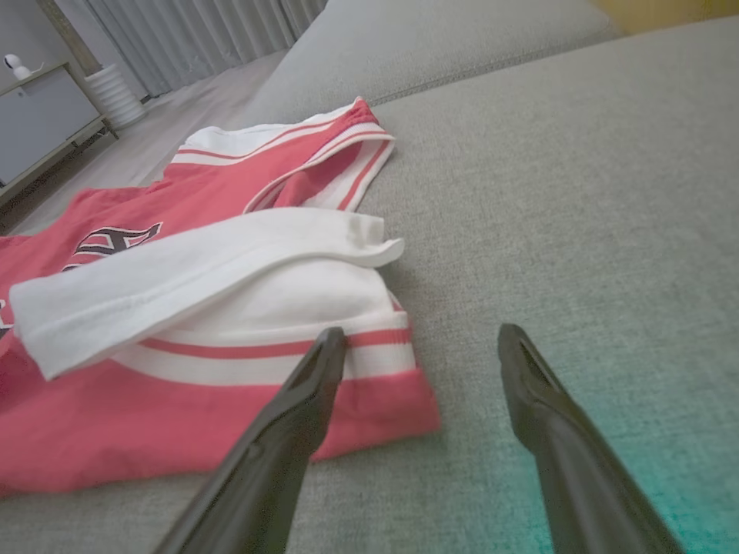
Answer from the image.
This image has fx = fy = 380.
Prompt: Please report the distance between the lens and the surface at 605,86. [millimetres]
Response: 216 mm

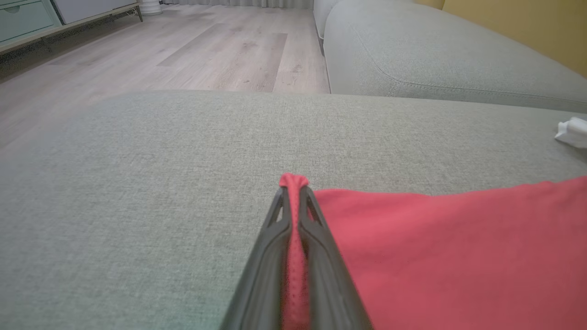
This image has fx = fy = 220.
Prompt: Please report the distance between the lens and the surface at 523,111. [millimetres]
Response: 265 mm

